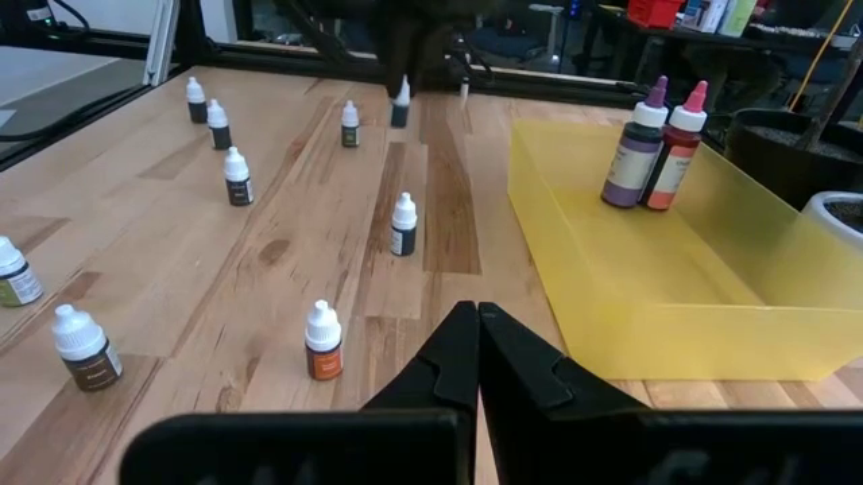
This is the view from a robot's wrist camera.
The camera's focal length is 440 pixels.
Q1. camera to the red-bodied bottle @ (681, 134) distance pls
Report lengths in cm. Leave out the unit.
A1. 39.4

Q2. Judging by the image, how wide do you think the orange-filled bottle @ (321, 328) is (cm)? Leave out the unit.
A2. 1.7

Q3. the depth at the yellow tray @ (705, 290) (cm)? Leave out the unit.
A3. 33.5

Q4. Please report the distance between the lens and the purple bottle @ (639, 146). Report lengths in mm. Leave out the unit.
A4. 399

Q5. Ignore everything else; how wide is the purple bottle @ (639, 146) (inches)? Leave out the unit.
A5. 1.4

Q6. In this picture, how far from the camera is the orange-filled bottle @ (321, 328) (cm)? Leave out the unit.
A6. 22.4

